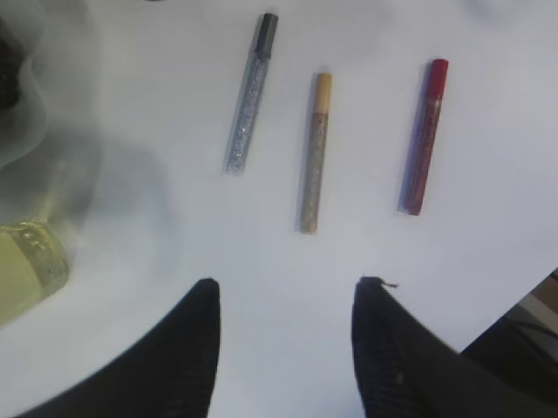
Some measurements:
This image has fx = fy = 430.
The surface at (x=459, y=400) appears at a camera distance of 2.6 inches.
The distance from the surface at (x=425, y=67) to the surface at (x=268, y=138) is 5.7 inches.
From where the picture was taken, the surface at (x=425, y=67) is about 14.2 inches away.
